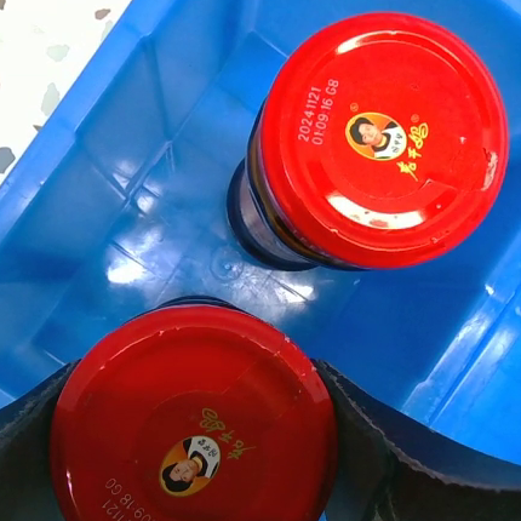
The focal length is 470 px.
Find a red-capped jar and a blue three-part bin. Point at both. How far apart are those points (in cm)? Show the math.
Red-capped jar: pixel (373, 166), depth ≈ 11.8 cm
Blue three-part bin: pixel (484, 339), depth ≈ 15.1 cm
Offset in the image plane ≈ 6.6 cm
Depth offset = 15.1 - 11.8 = 3.3 cm
Straight-line distance = √(offset in the image plane² + depth offset²) = √(6.6² + 3.3²) = 7.4 cm
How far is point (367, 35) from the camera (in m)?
0.12
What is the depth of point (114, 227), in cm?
24.4
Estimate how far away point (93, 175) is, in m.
0.17
